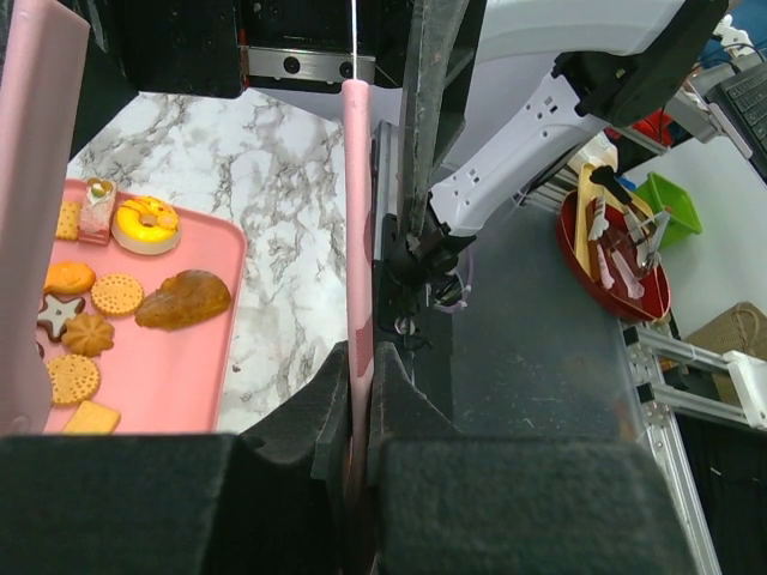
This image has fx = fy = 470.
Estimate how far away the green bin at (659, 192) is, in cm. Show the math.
Actual size: about 43.1 cm
Edge pixels: (652, 173), (683, 238)
Size in pixels = sqrt((683 - 652)^2 + (238 - 173)^2) = 72 px
Depth = focal length * actual size / size in pixels = 470 * 43.1 / 72 = 281.3 cm
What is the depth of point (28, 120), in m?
0.095
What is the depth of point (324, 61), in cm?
16.6
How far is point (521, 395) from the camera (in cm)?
68.2
